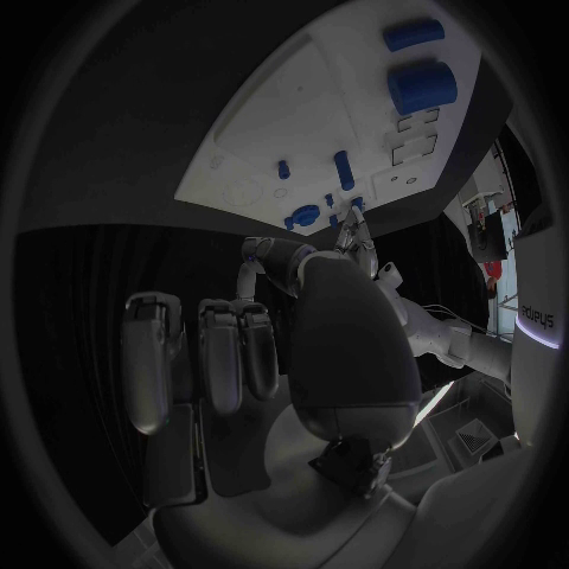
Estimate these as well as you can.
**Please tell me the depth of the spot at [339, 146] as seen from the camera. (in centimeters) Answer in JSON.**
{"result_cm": 15.1}

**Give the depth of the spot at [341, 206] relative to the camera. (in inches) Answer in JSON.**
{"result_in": 13.1}

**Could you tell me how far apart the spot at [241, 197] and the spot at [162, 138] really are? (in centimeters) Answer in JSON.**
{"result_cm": 14.0}

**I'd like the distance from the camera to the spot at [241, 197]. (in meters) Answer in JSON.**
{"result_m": 0.236}

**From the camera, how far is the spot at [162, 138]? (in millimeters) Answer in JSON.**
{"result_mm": 108}

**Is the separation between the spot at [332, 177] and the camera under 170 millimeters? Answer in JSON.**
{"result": false}

